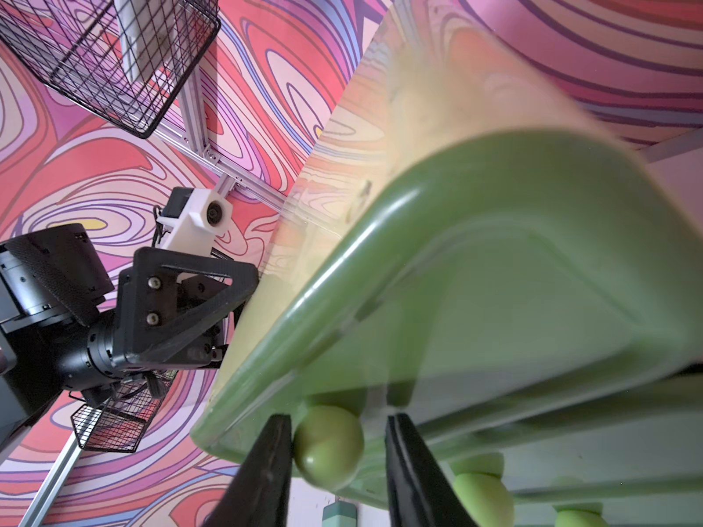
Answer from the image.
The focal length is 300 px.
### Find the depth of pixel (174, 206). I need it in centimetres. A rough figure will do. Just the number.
27

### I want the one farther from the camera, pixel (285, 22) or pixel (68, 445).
pixel (68, 445)

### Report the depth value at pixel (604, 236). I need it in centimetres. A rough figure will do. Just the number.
5

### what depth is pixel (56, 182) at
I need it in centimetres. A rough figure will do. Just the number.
57

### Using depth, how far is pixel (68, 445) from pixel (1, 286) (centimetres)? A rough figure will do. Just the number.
55

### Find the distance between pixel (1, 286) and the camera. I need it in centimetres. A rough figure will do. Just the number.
21

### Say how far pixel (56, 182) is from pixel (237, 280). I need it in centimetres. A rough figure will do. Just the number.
65

